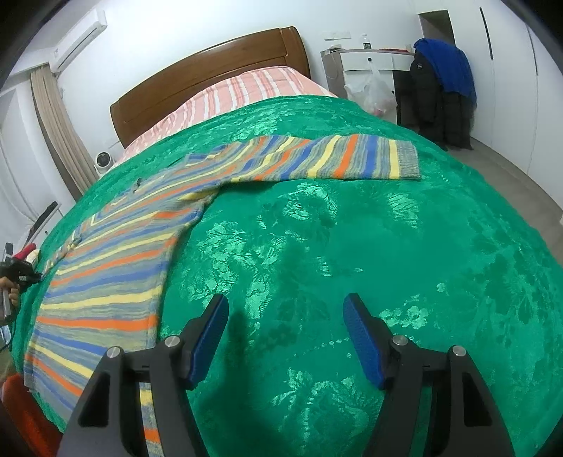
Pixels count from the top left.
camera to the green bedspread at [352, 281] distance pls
132 mm.
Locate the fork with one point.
I'd need a view that shows the fork, and this one doesn't.
